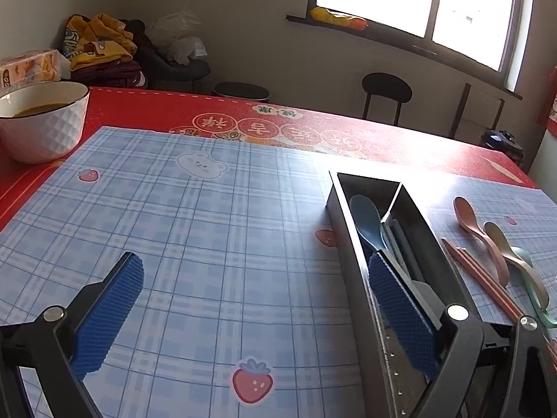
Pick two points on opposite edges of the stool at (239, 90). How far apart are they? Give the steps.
True size ≈ 23.0 cm
Edge pixels: (214, 87), (269, 95)
Apparent size = √((269 - 214)² + (95 - 87)²) = 56 px
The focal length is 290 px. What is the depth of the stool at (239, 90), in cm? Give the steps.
Distance from the camera = focal length × true size / apparent size = 290 × 23.0 / 56 = 119.1 cm
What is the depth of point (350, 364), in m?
0.16
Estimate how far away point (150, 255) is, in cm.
21.9
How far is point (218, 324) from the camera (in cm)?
17.6
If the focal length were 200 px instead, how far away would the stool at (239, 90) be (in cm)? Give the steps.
Distance from the camera = focal length × true size / apparent size = 200 × 23.0 / 56 = 82.1 cm
